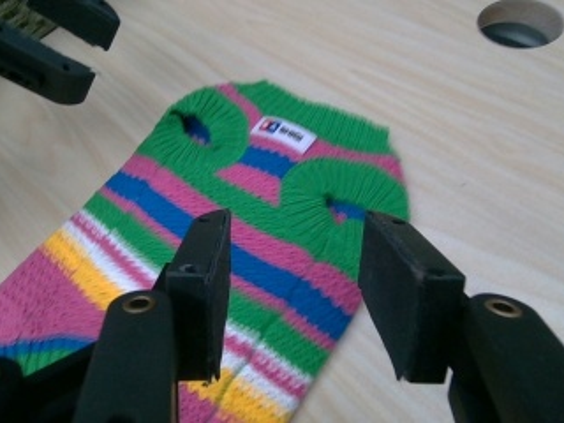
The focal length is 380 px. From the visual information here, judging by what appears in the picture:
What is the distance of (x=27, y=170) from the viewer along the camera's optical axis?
0.258m

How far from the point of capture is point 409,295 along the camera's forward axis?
0.076m

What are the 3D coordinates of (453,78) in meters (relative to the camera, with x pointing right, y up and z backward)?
(0.106, 0.082, -0.242)

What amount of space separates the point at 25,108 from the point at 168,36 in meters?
0.127

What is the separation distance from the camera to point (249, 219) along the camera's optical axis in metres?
0.204

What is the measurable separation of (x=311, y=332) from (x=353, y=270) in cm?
3.5

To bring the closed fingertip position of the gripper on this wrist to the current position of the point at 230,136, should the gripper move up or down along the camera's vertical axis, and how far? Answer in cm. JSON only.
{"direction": "up", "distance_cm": 5.2}

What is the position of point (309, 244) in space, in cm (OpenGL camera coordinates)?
(1.3, -1.6, -19.4)

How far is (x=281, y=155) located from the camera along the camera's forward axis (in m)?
0.220

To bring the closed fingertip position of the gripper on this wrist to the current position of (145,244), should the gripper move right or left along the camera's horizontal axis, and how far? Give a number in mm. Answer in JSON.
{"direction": "left", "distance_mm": 77}

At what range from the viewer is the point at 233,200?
0.212 m

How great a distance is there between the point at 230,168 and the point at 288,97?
6.2 cm

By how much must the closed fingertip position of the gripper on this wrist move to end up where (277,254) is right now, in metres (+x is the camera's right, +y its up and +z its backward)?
(-0.004, -0.015, -0.081)

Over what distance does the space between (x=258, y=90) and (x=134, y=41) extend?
0.135 metres

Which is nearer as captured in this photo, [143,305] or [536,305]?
[143,305]

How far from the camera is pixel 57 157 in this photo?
0.260 metres

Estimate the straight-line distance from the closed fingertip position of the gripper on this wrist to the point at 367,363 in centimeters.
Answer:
9.4

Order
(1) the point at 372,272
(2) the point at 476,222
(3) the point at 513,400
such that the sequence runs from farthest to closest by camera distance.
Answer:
(2) the point at 476,222 > (1) the point at 372,272 > (3) the point at 513,400

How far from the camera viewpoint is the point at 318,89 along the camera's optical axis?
25.4 cm

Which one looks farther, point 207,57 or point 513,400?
point 207,57

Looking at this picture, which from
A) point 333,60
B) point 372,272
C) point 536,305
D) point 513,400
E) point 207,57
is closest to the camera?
point 513,400

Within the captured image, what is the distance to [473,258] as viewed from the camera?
0.621 feet

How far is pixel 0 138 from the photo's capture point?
0.277 metres

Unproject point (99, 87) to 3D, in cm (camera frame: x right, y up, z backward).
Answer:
(-14.1, 9.6, -28.7)

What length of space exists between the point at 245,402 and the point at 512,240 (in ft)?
0.480

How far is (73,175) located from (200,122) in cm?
9.5
